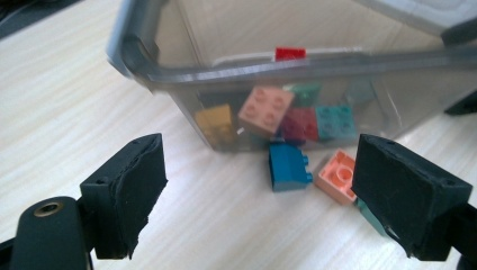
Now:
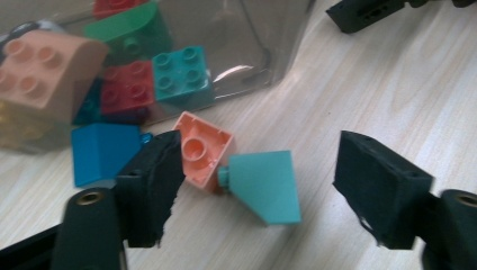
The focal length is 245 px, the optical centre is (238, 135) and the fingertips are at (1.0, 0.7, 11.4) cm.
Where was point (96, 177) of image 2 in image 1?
[288, 177]
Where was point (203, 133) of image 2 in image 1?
[350, 165]
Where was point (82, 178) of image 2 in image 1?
[278, 176]
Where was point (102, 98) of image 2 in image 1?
[286, 128]
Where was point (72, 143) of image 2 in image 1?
[270, 154]
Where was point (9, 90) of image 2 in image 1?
[253, 118]
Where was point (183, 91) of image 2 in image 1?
[338, 135]
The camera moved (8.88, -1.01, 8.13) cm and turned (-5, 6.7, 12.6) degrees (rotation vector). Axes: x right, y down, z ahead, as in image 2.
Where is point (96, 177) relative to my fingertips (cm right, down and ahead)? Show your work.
Same point in image 1: (288, 177)
Lens distortion: small
Corrected for the turn = (288, 177) rotated by (5, -6.7, -12.6) degrees = (264, 146)
Parallax in x = 264 - 96 = 168 px
Pixels from centre = 264 - 238 = 26 px
Depth = (focal length * move right - pixels from centre * move ahead) / parallax = (245 * 8.88 - 26 * 8.13) / 168 = (2175.6 - 211.38) / 168 = 1964.22 / 168 = 11.7 cm
Right of the camera = (x - centre x) * depth / focal length = (96 - 238) * 11.7 / 245 = -6.8 cm
Down from the camera = (y - centre y) * depth / focal length = (177 - 135) * 11.7 / 245 = 2.0 cm
Offset = (right, down, depth) - fingertips = (-6.8, 2.0, 11.7) - (1.0, 0.7, 11.4) = (-7.8, 1.3, 0.3) cm
Between the fingers? no
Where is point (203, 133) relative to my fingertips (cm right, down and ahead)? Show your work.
Same point in image 1: (350, 165)
Lens distortion: small
Corrected for the turn = (350, 165) rotated by (5, -6.7, -12.6) degrees = (318, 122)
Parallax in x = 318 - 203 = 115 px
Pixels from centre = 318 - 238 = 80 px
Depth = (focal length * move right - pixels from centre * move ahead) / parallax = (245 * 8.88 - 80 * 8.13) / 115 = (2175.6 - 650.4) / 115 = 1525.2 / 115 = 13.3 cm
Right of the camera = (x - centre x) * depth / focal length = (203 - 238) * 13.3 / 245 = -1.9 cm
Down from the camera = (y - centre y) * depth / focal length = (133 - 135) * 13.3 / 245 = -0.1 cm
Offset = (right, down, depth) - fingertips = (-1.9, -0.1, 13.3) - (1.0, 0.7, 11.4) = (-2.9, -0.8, 1.9) cm
Between the fingers? no
